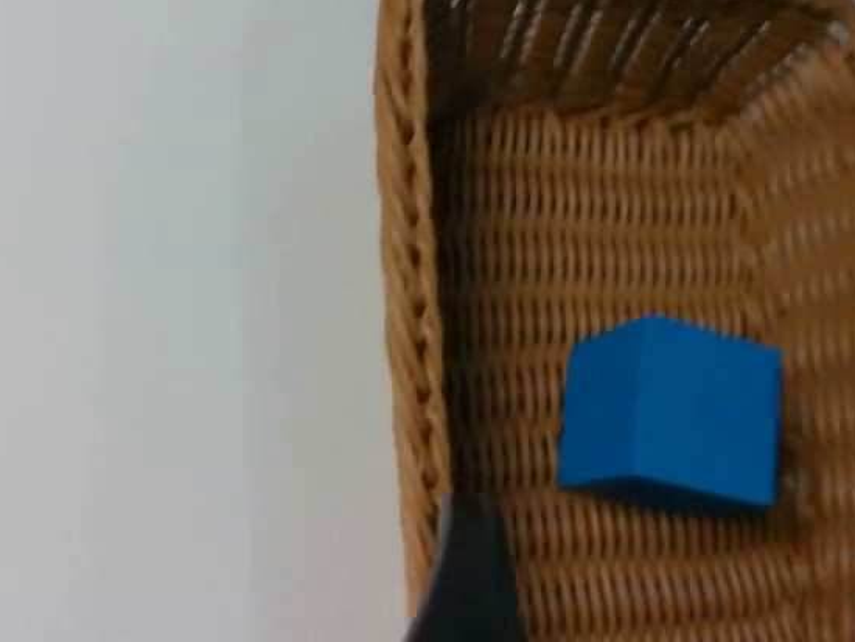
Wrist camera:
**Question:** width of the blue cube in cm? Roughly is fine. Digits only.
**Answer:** 7

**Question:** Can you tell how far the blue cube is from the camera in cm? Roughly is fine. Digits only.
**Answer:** 30

